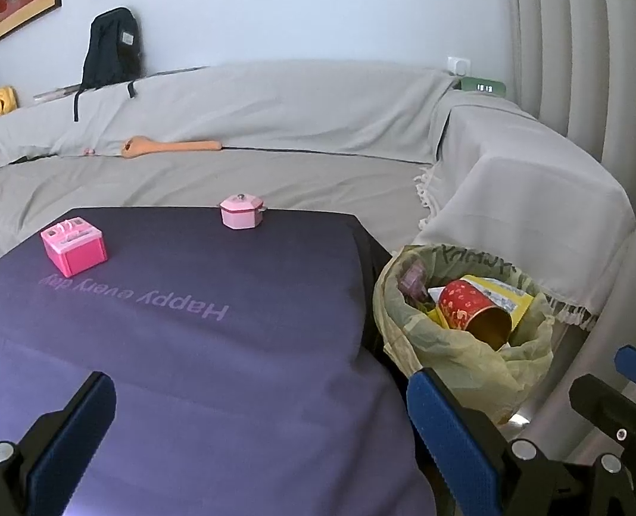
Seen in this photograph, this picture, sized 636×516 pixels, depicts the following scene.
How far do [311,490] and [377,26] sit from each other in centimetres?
134.3

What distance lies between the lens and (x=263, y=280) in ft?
1.409

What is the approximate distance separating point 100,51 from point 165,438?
1.591 metres

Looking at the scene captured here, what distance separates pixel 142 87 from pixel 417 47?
1.005m

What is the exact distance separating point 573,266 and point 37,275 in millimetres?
825

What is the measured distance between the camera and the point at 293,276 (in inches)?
17.31

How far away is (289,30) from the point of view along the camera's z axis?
1.164m

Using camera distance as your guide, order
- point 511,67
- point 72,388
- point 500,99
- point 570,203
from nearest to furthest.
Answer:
point 72,388 < point 570,203 < point 500,99 < point 511,67

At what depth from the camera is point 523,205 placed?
46.9 centimetres

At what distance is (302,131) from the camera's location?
1.090 meters

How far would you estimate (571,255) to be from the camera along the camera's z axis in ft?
1.580

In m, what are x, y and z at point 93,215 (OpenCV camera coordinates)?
(-0.435, -0.090, 0.617)

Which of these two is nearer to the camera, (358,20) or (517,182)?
(517,182)

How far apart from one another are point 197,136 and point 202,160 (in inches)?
9.76

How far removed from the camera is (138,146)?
3.880ft

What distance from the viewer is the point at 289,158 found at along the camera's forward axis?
0.995 meters

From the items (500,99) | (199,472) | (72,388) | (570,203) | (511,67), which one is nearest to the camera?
(199,472)

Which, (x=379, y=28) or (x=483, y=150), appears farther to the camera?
(x=379, y=28)

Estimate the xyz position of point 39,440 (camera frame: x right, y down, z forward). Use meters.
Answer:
(-0.062, 0.042, 0.057)

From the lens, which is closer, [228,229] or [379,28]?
[228,229]

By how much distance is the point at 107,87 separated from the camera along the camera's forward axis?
116.4cm

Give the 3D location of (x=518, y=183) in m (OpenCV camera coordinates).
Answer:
(0.290, -0.108, 0.459)

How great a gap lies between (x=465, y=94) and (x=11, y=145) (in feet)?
6.789
